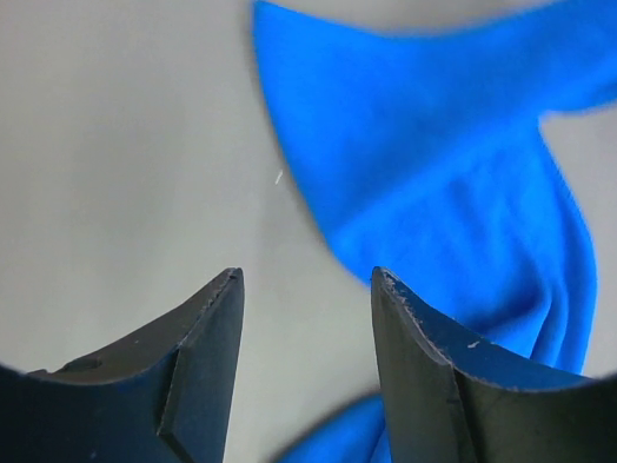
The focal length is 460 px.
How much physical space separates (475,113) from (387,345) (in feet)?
0.719

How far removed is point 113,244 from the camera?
0.774 ft

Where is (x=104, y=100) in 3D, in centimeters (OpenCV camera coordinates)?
(-10.3, -6.6, 22.7)

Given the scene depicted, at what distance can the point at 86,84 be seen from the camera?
224mm

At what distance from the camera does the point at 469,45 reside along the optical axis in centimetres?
29.4

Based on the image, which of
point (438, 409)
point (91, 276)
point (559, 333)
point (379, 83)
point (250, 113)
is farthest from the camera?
point (559, 333)

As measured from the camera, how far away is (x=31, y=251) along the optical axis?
0.731ft

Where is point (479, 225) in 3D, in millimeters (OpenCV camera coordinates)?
(115, -4, 310)

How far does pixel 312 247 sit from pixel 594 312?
0.223 metres

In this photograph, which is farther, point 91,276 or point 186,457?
point 91,276

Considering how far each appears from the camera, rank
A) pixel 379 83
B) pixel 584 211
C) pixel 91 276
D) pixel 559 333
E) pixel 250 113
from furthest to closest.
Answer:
pixel 584 211, pixel 559 333, pixel 379 83, pixel 250 113, pixel 91 276

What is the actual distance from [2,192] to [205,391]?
18.0 centimetres

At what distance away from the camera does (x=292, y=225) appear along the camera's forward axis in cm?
27.0

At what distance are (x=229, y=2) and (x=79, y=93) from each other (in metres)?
0.092

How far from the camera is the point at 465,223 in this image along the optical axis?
12.06 inches

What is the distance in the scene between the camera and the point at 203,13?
240 mm

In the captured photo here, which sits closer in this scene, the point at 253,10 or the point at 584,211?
the point at 253,10

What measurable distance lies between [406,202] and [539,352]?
0.142m

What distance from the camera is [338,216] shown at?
0.276 meters

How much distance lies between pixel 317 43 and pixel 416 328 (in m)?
0.212

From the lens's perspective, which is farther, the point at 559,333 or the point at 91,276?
the point at 559,333

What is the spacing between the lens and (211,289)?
0.121m

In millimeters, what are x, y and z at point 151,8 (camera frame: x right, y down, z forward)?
(-81, -114, 230)
